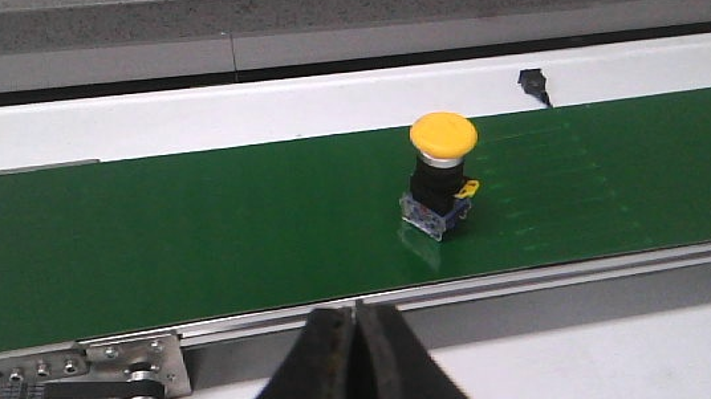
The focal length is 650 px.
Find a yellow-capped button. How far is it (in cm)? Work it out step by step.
Pixel: (442, 135)
Edge pixels: (410, 135), (476, 135)
Size in pixels = 476 − 410 = 66 px
True size ≈ 3.7 cm
Distance = focal length × true size ÷ size in pixels = 650 × 3.7 ÷ 66 = 36.4 cm
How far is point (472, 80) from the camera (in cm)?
65.0
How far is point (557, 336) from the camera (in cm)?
44.1
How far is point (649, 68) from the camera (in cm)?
66.3
